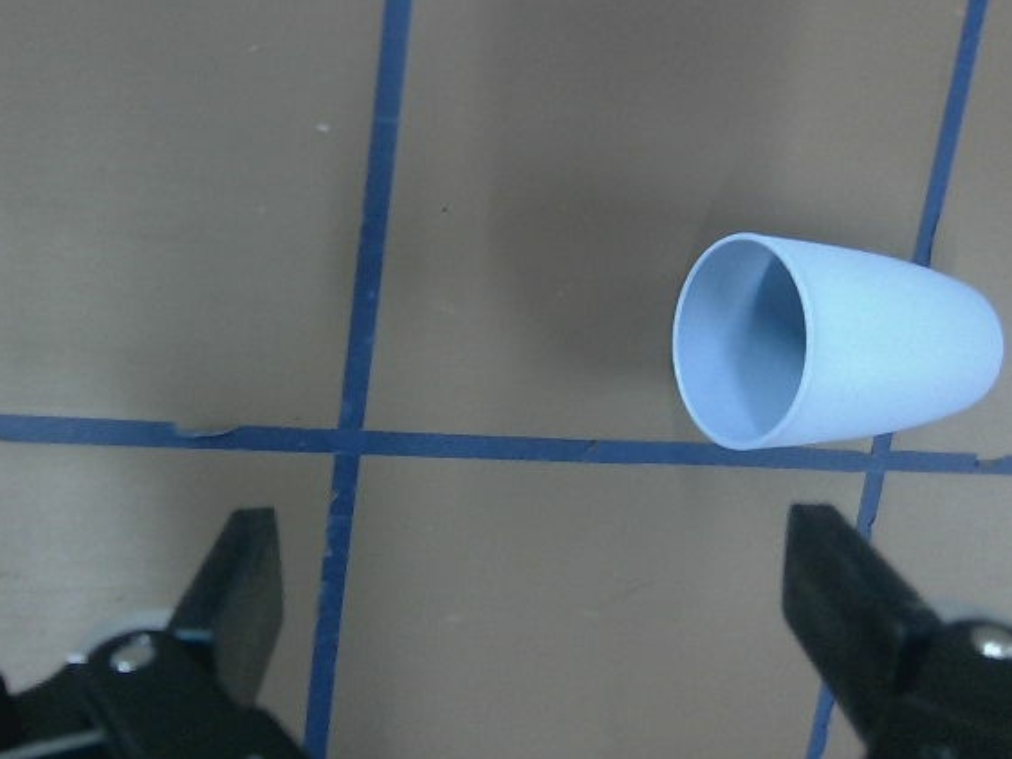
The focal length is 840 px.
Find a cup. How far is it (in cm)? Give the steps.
Pixel: (890, 338)
Opposite edges: (837, 247), (837, 438)
Size in pixels = 438 - 247 = 191 px
Physical size ~ 6.8 cm
Depth = focal length * physical size / size in pixels = 840 * 6.8 / 191 = 29.9 cm
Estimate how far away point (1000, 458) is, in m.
0.400
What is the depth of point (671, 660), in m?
0.378
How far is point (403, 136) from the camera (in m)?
0.308
